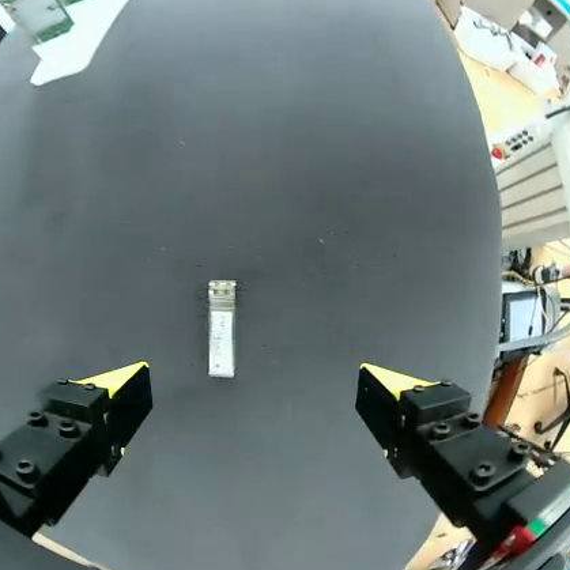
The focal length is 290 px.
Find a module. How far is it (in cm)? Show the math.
Location: (219, 328)
Opposite edges: (222, 280), (222, 377)
Apparent span = 377 - 280 = 97 px
Real span: about 5.6 cm
Depth = focal length * real span / apparent span = 290 * 5.6 / 97 = 16.7 cm
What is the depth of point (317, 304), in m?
0.160
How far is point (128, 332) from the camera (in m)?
0.164
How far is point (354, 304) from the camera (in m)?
0.159
